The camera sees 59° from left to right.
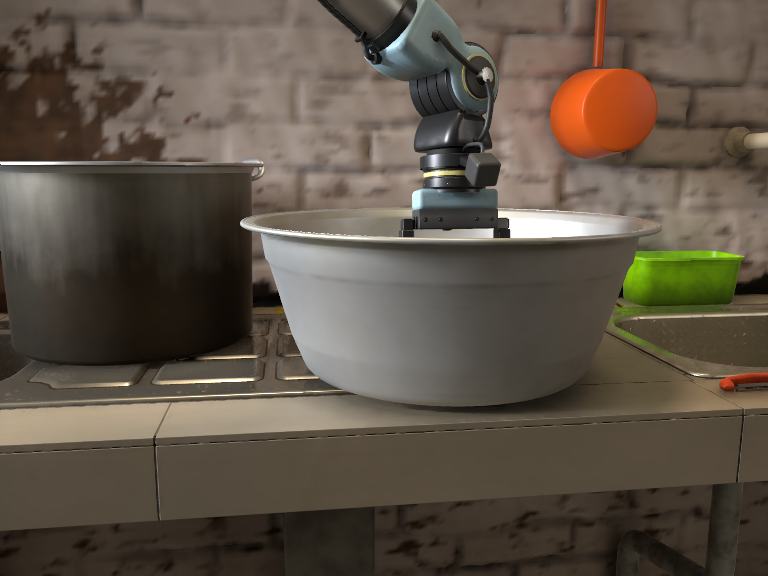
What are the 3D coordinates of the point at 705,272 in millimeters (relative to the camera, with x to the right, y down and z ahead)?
(545, -26, 1155)

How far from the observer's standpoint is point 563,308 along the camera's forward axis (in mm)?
618

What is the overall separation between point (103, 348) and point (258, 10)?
1.995 feet

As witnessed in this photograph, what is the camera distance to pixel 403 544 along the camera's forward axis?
4.193ft

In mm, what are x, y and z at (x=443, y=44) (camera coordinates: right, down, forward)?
(55, -223, 624)

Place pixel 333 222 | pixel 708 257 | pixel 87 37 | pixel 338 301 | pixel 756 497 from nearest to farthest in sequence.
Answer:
pixel 338 301
pixel 333 222
pixel 87 37
pixel 708 257
pixel 756 497

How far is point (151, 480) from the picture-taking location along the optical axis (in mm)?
597

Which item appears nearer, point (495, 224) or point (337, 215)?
point (495, 224)

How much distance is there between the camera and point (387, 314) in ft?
1.994

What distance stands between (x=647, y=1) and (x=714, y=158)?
303mm

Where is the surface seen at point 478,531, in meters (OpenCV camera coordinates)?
(0.180, 0.464, 1.296)

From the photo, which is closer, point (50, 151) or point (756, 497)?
point (50, 151)

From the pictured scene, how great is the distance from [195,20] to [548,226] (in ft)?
2.105

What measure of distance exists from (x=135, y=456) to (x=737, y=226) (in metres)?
1.128

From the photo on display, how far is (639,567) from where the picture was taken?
4.449 ft

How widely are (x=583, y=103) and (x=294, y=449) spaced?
0.747 meters

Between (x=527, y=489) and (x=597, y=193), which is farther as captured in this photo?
(x=597, y=193)

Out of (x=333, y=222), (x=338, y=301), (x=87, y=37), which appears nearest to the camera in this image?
(x=338, y=301)

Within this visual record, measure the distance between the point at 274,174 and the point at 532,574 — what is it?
905 millimetres

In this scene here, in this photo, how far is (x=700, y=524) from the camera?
1.358 metres

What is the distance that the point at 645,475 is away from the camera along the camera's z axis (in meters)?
0.665

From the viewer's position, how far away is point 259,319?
3.444ft

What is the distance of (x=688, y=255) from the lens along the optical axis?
4.065 ft
